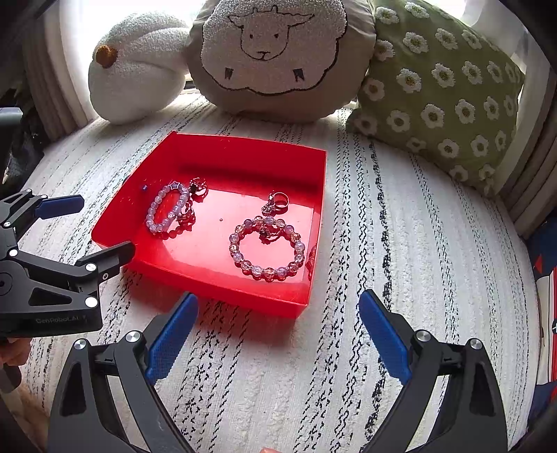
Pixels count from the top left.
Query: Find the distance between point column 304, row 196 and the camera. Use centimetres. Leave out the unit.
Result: 25.9
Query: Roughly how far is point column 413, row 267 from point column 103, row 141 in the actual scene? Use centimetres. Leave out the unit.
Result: 64.5
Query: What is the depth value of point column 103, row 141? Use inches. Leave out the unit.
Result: 13.9
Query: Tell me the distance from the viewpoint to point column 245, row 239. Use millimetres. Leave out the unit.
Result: 220
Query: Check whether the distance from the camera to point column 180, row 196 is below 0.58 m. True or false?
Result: true
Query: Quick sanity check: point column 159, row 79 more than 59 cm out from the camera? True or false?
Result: false
